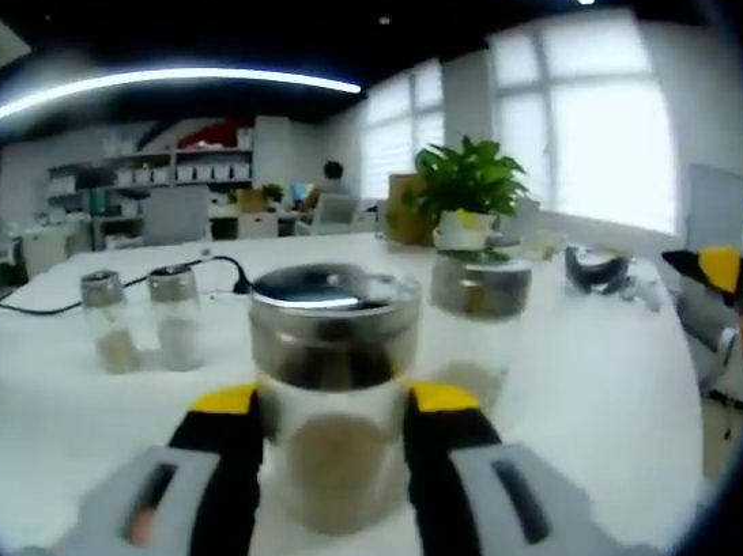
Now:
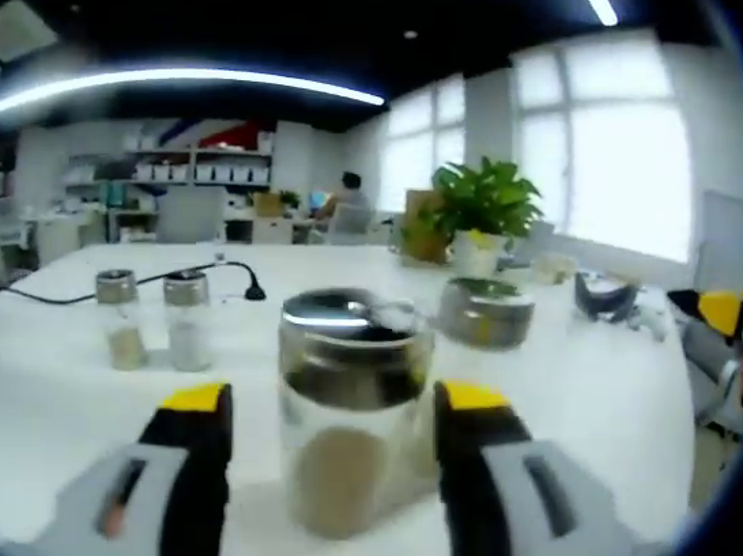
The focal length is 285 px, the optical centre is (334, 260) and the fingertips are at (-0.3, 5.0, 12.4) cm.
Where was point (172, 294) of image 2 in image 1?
[158, 291]
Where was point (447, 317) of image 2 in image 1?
[438, 288]
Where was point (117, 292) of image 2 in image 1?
[103, 295]
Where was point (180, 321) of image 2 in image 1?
[168, 318]
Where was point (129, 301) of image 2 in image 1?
[116, 303]
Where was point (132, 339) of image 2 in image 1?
[123, 342]
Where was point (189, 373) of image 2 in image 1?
[183, 372]
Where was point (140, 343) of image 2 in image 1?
[131, 345]
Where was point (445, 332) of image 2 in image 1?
[437, 304]
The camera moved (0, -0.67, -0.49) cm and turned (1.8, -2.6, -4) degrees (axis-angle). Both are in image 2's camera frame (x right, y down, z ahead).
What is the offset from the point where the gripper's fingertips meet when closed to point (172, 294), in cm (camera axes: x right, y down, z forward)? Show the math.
Same point in image 1: (158, 291)
Lens distortion: too large to triangulate
Depth ≈ 21.9 cm
Right of the camera ≈ -14.2 cm
Down from the camera ≈ 2.9 cm
From the fingertips = (right, down, depth) − fingertips = (-14.2, 2.9, 21.9) − (-0.3, 5.0, 12.4) = (-13.9, -2.1, 9.5) cm
Is that point where the fingertips would close? no
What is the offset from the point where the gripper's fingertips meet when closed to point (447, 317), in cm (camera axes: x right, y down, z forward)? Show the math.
Same point in image 1: (438, 288)
Lens distortion: too large to triangulate
Depth ≈ 13.3 cm
Right of the camera ≈ 5.6 cm
Down from the camera ≈ 2.8 cm
From the fingertips = (right, down, depth) − fingertips = (5.6, 2.8, 13.3) − (-0.3, 5.0, 12.4) = (5.9, -2.2, 0.9) cm
Is that point where the fingertips would close? no
